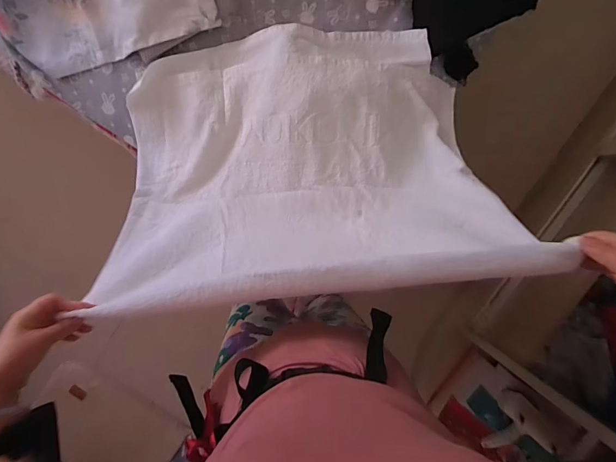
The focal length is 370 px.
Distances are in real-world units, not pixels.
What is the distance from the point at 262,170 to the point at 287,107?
0.442 feet

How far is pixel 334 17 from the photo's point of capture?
796 millimetres

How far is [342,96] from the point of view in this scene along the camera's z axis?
0.74 m

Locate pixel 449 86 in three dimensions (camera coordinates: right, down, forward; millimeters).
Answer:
(307, -319, 856)

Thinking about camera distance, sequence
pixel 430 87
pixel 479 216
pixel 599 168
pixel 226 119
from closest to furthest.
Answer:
pixel 479 216 → pixel 226 119 → pixel 430 87 → pixel 599 168

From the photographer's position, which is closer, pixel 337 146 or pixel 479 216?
pixel 479 216

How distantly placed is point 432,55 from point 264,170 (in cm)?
43.3

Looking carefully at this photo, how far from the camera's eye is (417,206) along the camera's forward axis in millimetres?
746

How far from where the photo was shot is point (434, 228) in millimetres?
697

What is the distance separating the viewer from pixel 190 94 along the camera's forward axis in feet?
2.46

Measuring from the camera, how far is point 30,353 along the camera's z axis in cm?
41.3

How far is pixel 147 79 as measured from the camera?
2.376 feet

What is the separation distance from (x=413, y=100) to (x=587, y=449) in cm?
78.3

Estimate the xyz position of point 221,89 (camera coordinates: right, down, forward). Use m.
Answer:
(-0.183, -0.298, 0.760)

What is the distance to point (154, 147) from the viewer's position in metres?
0.78

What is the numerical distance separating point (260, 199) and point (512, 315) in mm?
938

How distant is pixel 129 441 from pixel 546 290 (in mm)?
1510

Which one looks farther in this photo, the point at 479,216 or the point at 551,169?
the point at 551,169

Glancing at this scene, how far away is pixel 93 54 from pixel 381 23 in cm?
61.5

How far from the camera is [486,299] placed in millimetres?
1277

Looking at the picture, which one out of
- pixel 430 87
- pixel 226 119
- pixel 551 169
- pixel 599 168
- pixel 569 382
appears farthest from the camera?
pixel 551 169

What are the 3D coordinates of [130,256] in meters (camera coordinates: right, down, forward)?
(-0.300, 0.044, 0.592)

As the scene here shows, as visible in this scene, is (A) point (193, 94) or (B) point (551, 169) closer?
(A) point (193, 94)
